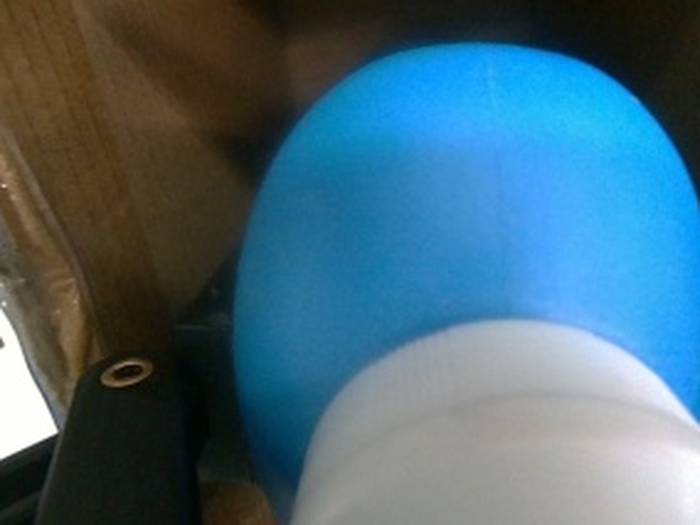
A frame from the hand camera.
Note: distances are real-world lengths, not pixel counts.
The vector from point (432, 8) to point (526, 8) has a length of 3.4 centimeters.
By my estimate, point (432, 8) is 18.9 centimeters from the camera.
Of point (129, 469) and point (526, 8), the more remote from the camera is point (526, 8).
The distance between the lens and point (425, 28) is 19.2 centimeters.
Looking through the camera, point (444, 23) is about 19.1 centimeters away.
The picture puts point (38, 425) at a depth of 30.1 centimeters.
